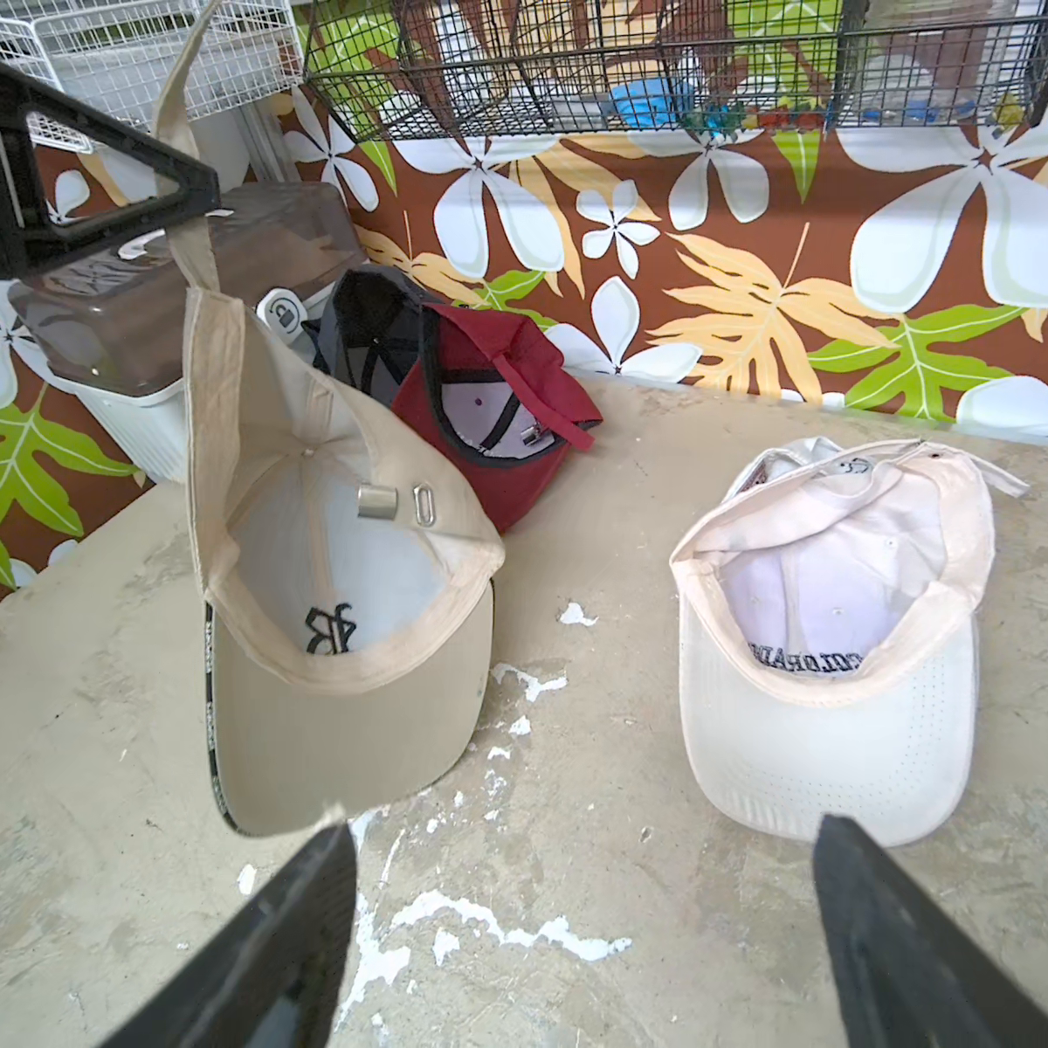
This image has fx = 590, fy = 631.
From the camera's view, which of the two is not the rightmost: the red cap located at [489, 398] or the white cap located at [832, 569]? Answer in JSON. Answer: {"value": "the red cap"}
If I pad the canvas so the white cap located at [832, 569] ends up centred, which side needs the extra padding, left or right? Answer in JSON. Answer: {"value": "right"}
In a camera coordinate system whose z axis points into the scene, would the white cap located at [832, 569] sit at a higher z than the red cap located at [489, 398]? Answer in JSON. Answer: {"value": "no"}
